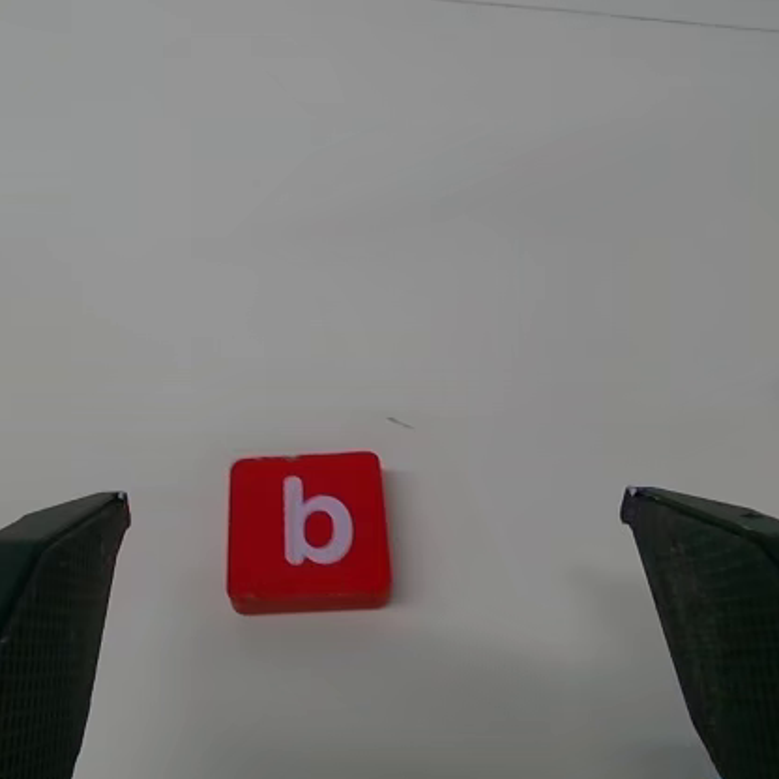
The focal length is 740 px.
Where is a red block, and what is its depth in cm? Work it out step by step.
Pixel: (308, 545)
Edge pixels: (228, 537), (387, 529)
Size in pixels = sqrt((387 - 228)^2 + (537 - 529)^2) = 159 px
True size: about 3.1 cm
Depth = focal length * true size / size in pixels = 740 * 3.1 / 159 = 14.4 cm
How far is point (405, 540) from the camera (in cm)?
15.6
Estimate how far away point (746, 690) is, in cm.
7.6
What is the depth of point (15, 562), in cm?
7.3
